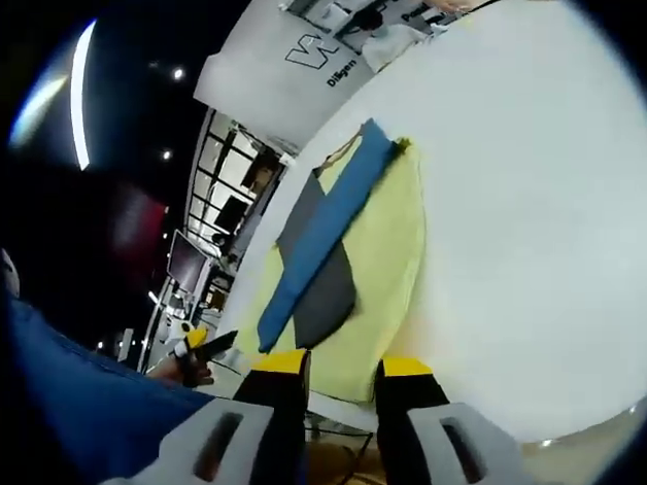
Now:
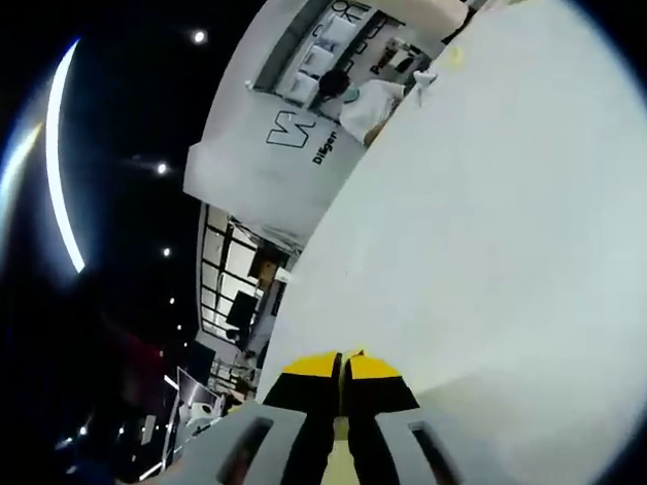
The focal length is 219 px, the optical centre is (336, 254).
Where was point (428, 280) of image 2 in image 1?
[401, 101]
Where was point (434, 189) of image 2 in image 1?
[415, 75]
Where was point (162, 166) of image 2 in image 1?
[178, 72]
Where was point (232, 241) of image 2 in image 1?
[231, 149]
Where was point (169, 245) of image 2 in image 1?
[170, 149]
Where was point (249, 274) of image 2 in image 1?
[242, 183]
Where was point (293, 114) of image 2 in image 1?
[317, 39]
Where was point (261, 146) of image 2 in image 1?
[279, 62]
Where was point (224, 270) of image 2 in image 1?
[217, 178]
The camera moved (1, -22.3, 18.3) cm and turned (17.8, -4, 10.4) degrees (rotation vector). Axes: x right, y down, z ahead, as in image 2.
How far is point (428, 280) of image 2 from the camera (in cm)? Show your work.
In image 1: (401, 101)
Lens distortion: too large to triangulate
Depth ≈ 20.7 cm
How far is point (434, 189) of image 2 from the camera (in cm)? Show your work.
In image 1: (415, 75)
Lens distortion: too large to triangulate
Depth ≈ 26.3 cm
